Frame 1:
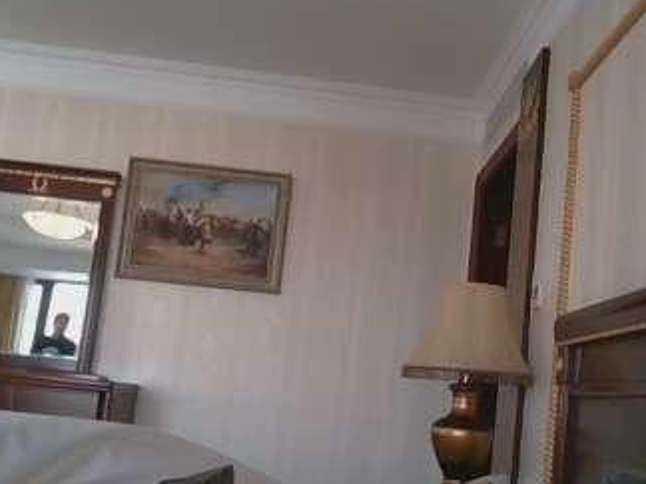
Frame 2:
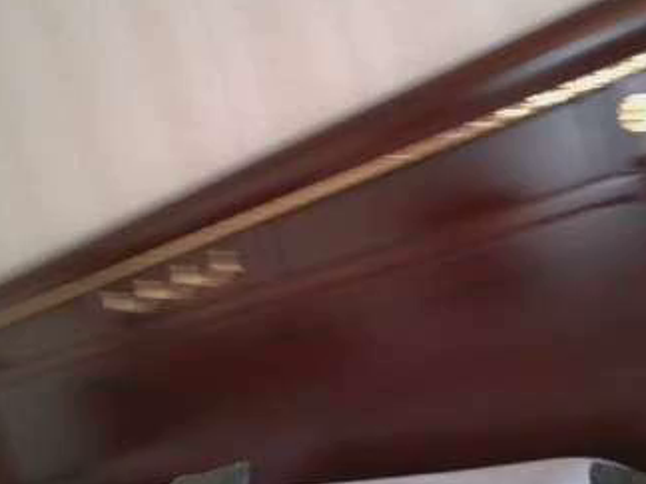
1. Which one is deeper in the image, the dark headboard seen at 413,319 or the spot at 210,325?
the spot at 210,325
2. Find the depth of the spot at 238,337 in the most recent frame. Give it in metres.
about 1.35 m
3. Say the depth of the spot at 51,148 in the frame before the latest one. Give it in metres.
about 3.97 m
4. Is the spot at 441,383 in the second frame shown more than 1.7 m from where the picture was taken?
no
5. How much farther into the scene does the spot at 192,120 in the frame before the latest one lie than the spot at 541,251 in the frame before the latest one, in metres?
about 1.40 m
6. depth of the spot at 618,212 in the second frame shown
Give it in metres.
about 0.91 m
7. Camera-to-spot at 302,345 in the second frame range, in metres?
about 1.26 m
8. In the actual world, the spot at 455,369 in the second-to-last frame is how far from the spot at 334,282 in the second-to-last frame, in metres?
about 1.54 m
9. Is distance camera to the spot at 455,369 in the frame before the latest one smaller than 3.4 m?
yes
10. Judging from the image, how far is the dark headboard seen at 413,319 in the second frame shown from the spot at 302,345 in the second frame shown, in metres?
about 0.23 m
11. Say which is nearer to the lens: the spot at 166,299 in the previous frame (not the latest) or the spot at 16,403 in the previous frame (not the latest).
the spot at 16,403 in the previous frame (not the latest)
